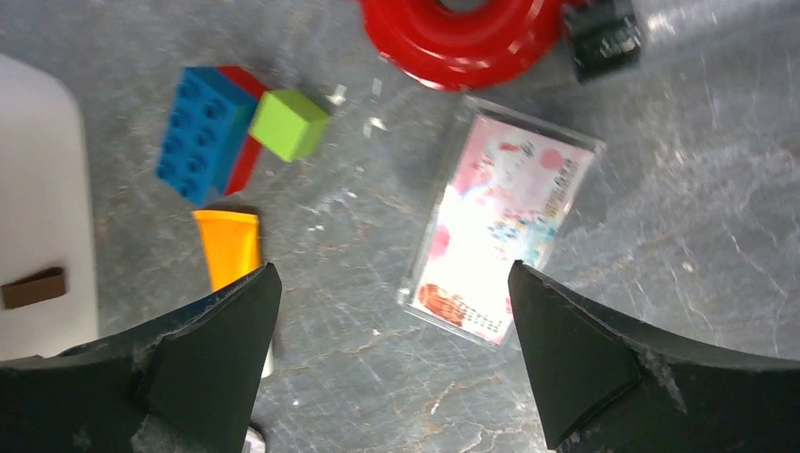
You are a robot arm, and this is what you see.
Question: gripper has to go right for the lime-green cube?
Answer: nope

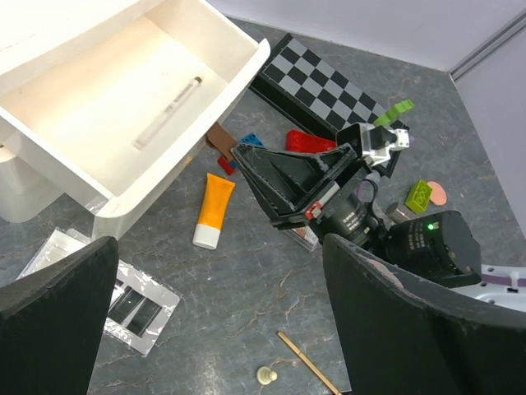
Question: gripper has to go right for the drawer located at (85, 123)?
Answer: nope

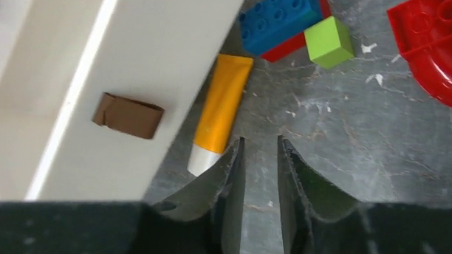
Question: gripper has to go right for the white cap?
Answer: nope

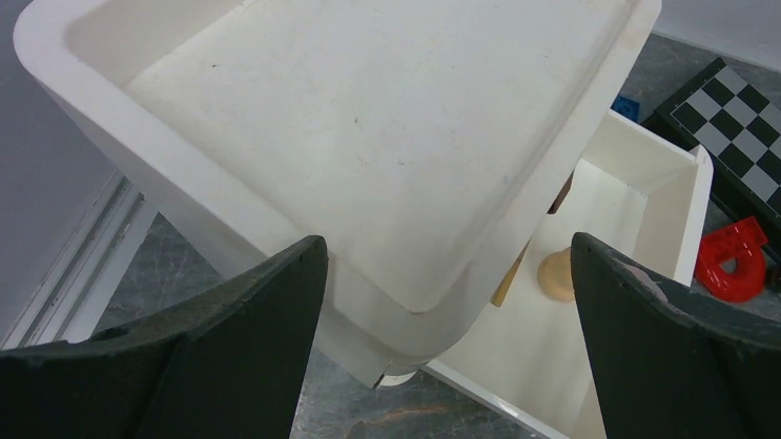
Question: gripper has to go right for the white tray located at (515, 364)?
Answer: yep

